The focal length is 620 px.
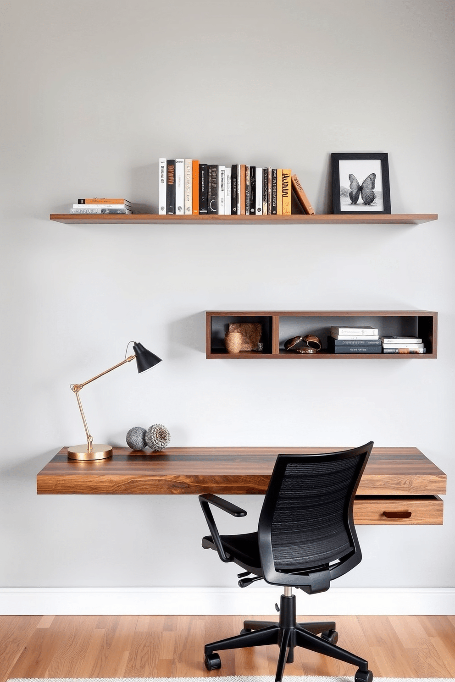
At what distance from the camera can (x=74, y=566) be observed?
302 cm

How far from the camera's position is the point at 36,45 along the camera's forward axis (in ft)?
9.55

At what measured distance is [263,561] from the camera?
223cm

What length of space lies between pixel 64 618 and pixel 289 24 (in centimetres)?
302

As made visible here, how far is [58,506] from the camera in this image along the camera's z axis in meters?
3.01

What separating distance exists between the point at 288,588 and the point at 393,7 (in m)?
2.66

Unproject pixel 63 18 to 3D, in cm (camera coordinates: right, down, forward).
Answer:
(-78, -152, 291)

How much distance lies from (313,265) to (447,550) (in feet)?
5.06

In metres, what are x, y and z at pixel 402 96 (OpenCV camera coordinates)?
(0.83, -1.16, 2.93)

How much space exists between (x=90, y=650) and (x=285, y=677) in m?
0.85

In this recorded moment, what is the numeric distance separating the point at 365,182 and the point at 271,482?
152cm

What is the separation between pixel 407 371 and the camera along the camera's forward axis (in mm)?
3000

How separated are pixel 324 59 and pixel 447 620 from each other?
8.97 ft

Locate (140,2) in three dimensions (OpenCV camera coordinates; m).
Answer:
(-0.41, -1.60, 2.91)

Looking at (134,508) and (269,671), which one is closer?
(269,671)

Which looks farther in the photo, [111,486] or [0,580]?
[0,580]

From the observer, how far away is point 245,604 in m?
2.99

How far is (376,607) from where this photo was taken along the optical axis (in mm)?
2996

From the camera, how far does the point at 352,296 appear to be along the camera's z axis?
118 inches

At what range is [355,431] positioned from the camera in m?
3.02
